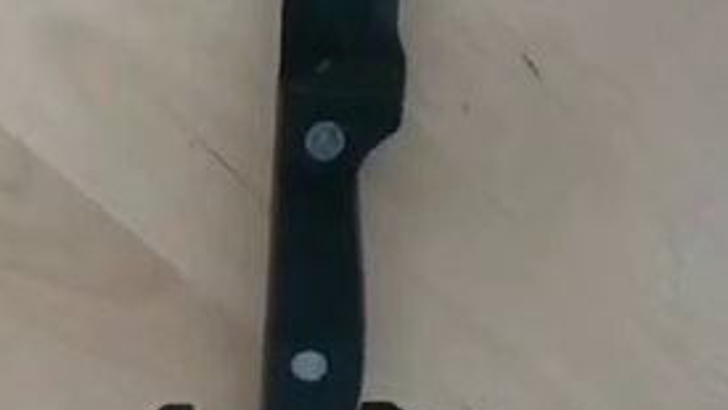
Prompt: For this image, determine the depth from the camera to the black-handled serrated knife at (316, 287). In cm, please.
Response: 15.3 centimeters, roughly.

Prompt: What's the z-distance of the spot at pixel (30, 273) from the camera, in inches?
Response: That's 6.2 inches.

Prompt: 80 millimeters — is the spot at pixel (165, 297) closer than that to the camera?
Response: No

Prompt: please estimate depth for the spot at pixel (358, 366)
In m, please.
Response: Looks like 0.159 meters.

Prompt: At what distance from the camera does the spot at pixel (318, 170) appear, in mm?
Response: It's roughly 147 millimeters from the lens.

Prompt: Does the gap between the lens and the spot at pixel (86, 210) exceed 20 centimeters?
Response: No

